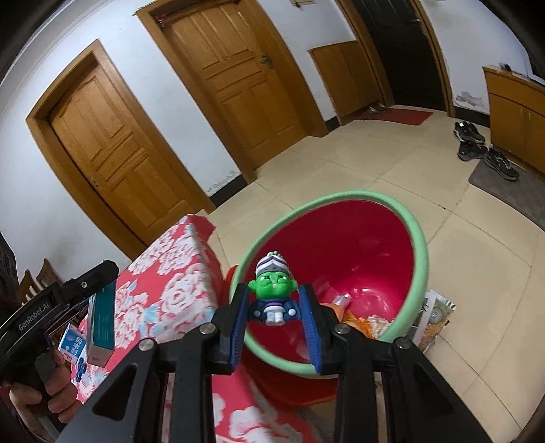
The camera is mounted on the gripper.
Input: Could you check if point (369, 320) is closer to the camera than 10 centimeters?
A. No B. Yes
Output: A
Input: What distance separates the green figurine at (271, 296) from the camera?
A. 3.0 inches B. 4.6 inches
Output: B
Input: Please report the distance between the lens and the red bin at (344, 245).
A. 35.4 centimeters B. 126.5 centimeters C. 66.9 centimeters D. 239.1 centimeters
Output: A
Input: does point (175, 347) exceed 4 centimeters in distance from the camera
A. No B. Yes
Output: B
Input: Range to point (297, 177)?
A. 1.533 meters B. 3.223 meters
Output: A
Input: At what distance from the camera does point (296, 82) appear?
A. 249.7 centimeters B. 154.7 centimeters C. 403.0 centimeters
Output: B
